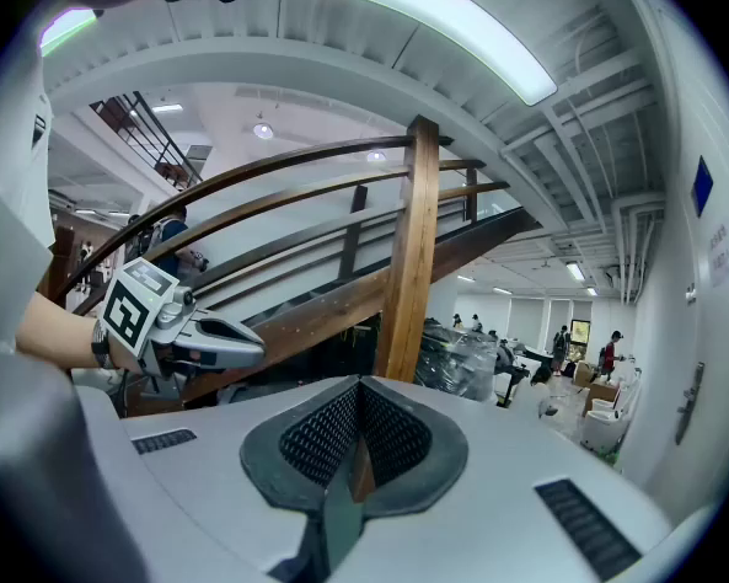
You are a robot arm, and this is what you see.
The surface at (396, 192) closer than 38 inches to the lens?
No

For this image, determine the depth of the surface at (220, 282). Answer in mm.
Roughly 1701 millimetres

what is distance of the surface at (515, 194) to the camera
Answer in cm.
Roughly 131.4 centimetres

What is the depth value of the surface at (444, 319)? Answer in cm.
Roughly 273.5 centimetres

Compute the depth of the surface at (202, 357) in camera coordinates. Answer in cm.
Roughly 15.7 centimetres

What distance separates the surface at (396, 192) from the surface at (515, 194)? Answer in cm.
Roughly 145.6 centimetres

